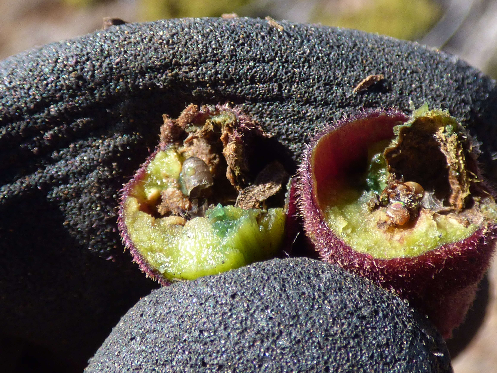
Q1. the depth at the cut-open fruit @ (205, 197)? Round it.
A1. 4 cm.

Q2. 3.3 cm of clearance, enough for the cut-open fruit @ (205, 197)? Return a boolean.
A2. True

